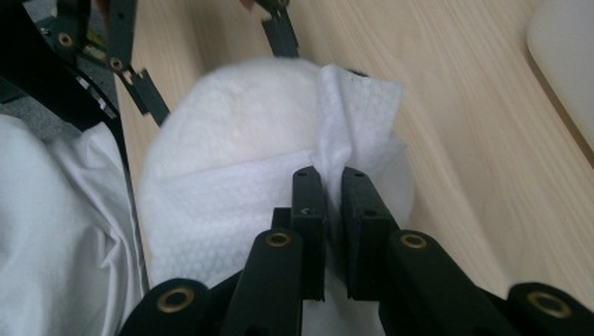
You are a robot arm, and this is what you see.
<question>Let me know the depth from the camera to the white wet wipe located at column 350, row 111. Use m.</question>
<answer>0.115 m</answer>
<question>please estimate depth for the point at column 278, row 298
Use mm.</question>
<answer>52 mm</answer>
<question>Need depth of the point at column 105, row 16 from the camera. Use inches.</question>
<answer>6.0 in</answer>
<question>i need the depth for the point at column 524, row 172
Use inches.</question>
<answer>8.2 in</answer>
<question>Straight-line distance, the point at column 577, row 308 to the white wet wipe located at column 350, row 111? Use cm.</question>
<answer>8.3 cm</answer>
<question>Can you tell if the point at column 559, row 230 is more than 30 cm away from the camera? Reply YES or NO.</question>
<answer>NO</answer>
